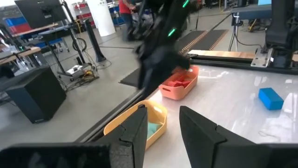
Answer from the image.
1. How long is a straight line from the fingertips to the yellow bin near (158, 115)? (in inches) Round it.
13 in
